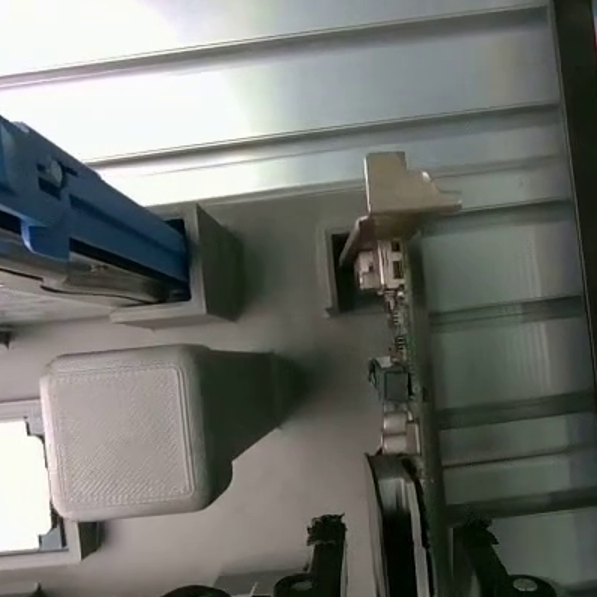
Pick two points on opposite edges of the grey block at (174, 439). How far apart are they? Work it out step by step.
Physical span ≈ 2.9 cm
Edges: (166, 345), (181, 512)
Span in pixels = √((181 - 166)² + (512 - 345)²) = 168 px
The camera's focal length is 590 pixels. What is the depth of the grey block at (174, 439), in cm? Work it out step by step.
Distance = focal length · physical span / span in pixels = 590 · 2.9 / 168 = 10.2 cm
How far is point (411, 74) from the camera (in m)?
0.24
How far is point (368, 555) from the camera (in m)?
0.24
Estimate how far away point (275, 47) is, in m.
0.24
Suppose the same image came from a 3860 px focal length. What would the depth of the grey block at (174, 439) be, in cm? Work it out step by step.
Distance = focal length · physical span / span in pixels = 3860 · 2.9 / 168 = 66.6 cm
